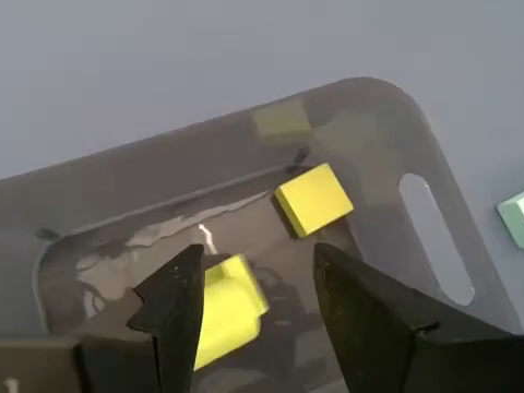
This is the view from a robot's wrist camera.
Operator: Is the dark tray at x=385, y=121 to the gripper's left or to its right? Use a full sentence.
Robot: To grasp the dark tray at x=385, y=121, the jaws have to slide right.
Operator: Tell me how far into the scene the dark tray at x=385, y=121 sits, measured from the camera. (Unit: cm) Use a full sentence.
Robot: In this image, the depth of the dark tray at x=385, y=121 is roughly 15.2 centimetres.
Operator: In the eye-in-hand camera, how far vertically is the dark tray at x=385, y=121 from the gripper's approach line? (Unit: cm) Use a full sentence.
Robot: In the end effector frame, the vertical misalignment between the approach axis and the dark tray at x=385, y=121 is 3.5 centimetres up.
